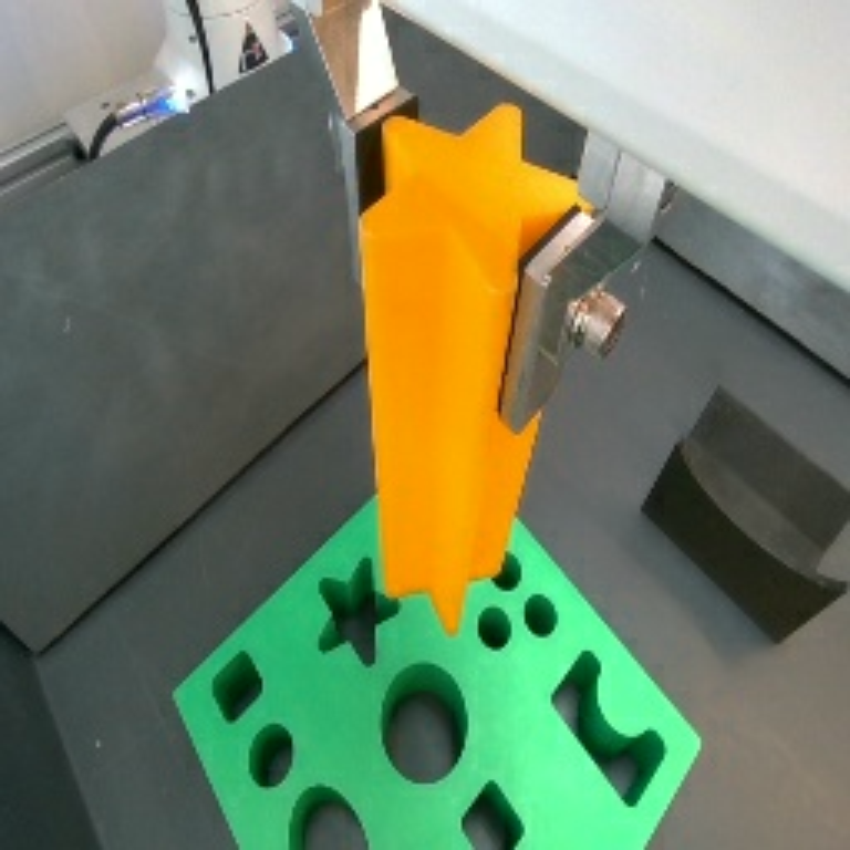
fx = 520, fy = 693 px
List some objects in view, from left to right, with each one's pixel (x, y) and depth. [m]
- green shape sorting board: [566, 738]; 0.308 m
- black curved block: [735, 496]; 0.417 m

